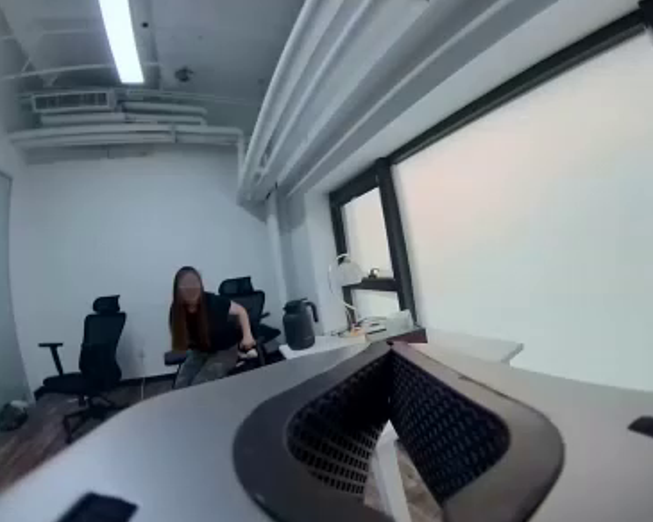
The point at (569, 197) sits 0.8 metres from the camera.
The camera sees the point at (322, 344) at a depth of 1.3 metres.
The segment joining the point at (145, 145) and the point at (178, 308) has a length of 2.3 metres.
The segment joining the point at (185, 206) and the point at (322, 344) has a length of 2.6 metres.
Out of the point at (602, 229) and the point at (178, 308), the one further from the camera is the point at (178, 308).
